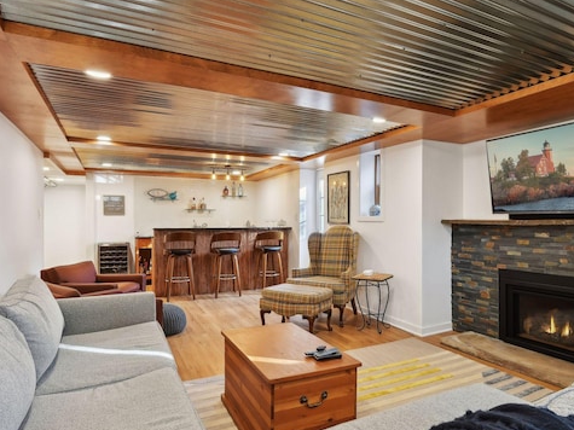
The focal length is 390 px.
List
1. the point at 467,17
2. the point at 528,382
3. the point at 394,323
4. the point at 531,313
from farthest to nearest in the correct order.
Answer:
the point at 394,323 > the point at 531,313 > the point at 528,382 > the point at 467,17

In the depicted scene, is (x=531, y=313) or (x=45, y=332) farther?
(x=531, y=313)

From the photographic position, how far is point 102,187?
26.6 feet

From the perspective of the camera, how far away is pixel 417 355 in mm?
3485

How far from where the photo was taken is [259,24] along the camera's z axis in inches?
82.6

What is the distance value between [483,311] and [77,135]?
502cm

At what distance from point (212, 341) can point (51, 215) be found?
646cm

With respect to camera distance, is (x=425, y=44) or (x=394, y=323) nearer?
(x=425, y=44)

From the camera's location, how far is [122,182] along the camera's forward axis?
27.1 feet

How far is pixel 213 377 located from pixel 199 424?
1628 millimetres

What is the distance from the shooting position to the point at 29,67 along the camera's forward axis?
255 cm

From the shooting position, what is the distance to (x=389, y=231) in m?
4.69

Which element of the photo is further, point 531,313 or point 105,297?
point 531,313

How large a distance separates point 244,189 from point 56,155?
429 cm

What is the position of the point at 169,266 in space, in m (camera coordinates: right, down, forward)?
(-1.78, 0.79, 6.02)

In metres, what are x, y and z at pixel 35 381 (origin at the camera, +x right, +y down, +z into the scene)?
(-1.11, 0.74, 1.76)

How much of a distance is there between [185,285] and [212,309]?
3.94 feet

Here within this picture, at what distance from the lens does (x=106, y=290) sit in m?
3.87

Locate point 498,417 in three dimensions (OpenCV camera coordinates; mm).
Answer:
(395, 378, 693)

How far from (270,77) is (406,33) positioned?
3.04 ft

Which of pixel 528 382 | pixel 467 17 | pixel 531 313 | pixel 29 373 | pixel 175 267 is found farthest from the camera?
pixel 175 267

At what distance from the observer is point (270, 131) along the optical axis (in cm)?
438

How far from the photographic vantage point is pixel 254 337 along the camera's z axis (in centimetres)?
261
